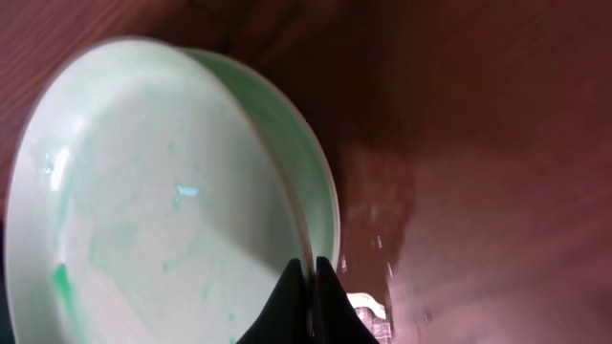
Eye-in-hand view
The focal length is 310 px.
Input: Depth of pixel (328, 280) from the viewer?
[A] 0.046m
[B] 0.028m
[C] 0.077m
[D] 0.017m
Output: [C]
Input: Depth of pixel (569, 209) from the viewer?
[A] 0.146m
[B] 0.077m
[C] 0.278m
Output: [A]
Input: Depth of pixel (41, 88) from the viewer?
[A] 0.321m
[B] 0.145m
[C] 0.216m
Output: [C]
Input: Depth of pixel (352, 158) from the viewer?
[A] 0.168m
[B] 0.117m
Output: [A]
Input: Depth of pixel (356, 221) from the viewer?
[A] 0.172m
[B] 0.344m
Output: [A]
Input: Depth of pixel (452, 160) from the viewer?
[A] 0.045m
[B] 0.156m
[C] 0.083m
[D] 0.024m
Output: [B]
